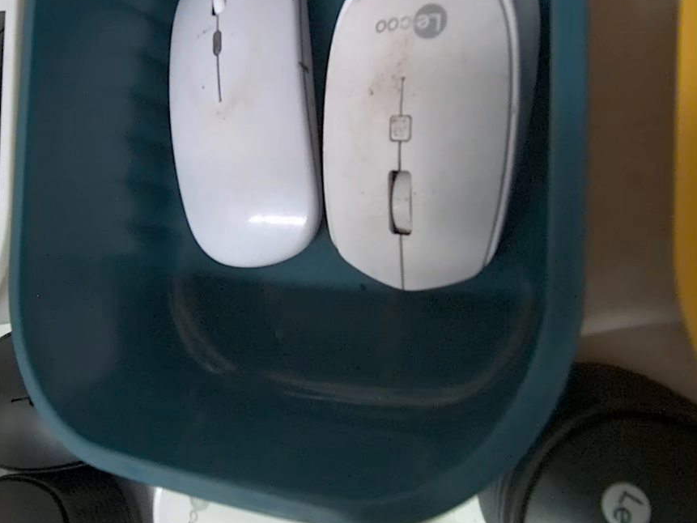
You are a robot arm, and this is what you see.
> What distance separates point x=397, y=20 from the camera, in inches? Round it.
6 inches
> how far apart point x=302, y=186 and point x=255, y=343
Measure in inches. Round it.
2 inches
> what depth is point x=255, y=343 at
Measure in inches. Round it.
8 inches
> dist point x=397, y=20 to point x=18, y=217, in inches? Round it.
5 inches
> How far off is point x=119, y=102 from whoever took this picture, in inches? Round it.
8 inches
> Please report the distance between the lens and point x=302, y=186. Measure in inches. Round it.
7 inches
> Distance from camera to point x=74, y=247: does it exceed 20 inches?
no
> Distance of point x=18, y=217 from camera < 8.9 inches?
yes
